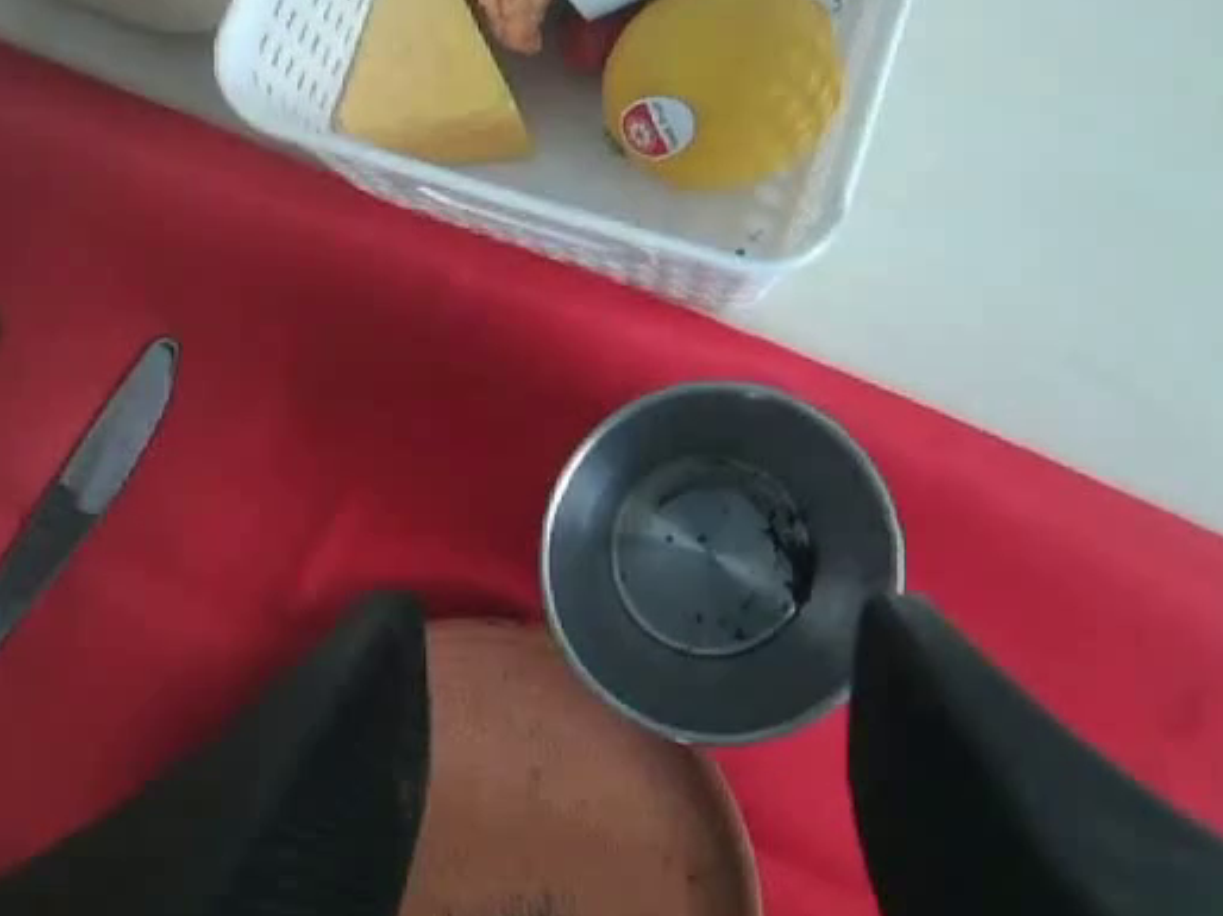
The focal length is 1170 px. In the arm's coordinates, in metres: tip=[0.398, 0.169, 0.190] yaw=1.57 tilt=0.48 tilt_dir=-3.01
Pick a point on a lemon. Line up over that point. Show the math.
Lemon: pixel (722, 79)
Going straight down, the gripper lands at: (676, 560)
Offset right in the picture ~ 0.010 m
Offset up in the picture ~ 0.124 m
Picture right, in the arm's axes = (cos(yaw), sin(yaw)) = (cos(1.57), sin(1.57)) = (0.001, 1.000)
Picture up, in the arm's axes = (-sin(yaw), cos(yaw)) = (-1.000, 0.001)
Move = offset right * picture right + offset up * picture up = 0.010 * (0.001, 1.000) + 0.124 * (-1.000, 0.001) = (-0.124, 0.010) m
Goal = tip + move = (0.398, 0.169) + (-0.124, 0.010) = (0.274, 0.179) m
Length of the move = sqrt((-0.124)**2 + 0.010**2) = 0.124 m
Lined up to begin with (within 0.02 m)? 0.124 >= 0.02, so no
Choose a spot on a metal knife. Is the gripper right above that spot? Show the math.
Metal knife: pixel (103, 460)
Going straight down, the gripper lands at: (676, 560)
Offset right in the picture ~ -0.165 m
Offset up in the picture ~ 0.026 m
Picture right, in the arm's axes = (cos(yaw), sin(yaw)) = (cos(1.57), sin(1.57)) = (0.001, 1.000)
Picture up, in the arm's axes = (-sin(yaw), cos(yaw)) = (-1.000, 0.001)
Move = offset right * picture right + offset up * picture up = -0.165 * (0.001, 1.000) + 0.026 * (-1.000, 0.001) = (-0.026, -0.165) m
Goal = tip + move = (0.398, 0.169) + (-0.026, -0.165) = (0.372, 0.004) m
Length of the move = sqrt((-0.026)**2 + (-0.165)**2) = 0.167 m
Lined up (within 0.02 m)? 0.167 >= 0.02, so no
